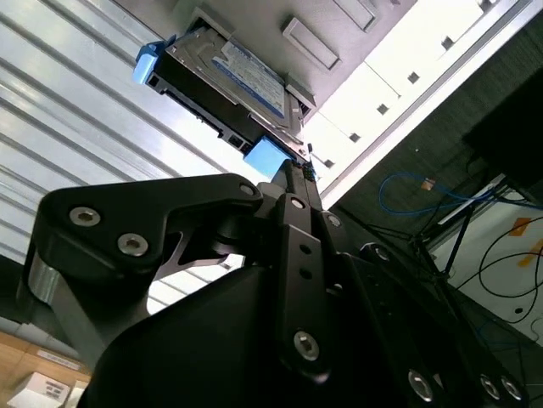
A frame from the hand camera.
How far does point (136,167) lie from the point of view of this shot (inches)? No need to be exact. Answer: 15 in
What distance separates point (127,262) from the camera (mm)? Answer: 69 mm
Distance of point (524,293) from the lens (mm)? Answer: 1439 mm
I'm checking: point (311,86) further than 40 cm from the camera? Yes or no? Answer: no
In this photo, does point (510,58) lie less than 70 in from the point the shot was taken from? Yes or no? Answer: yes
